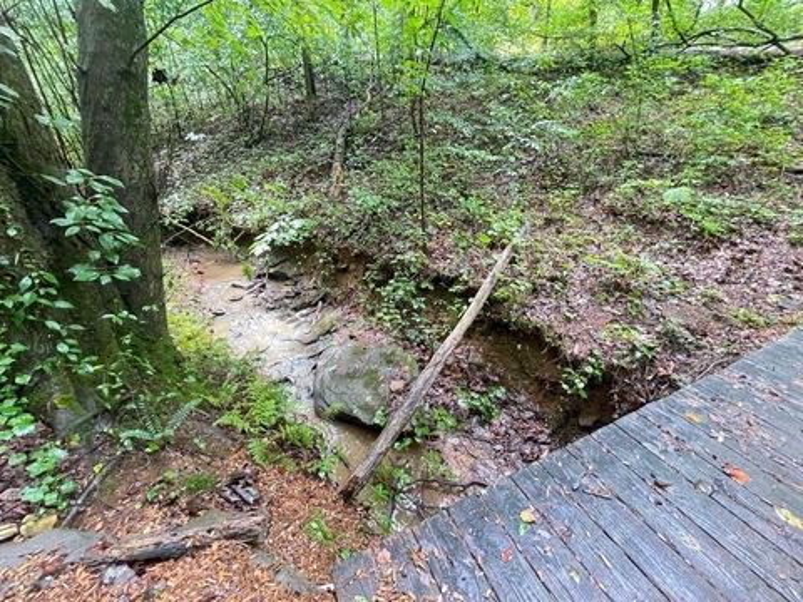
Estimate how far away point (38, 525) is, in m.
2.053
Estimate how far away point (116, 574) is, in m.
1.851
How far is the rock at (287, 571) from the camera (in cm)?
218.4
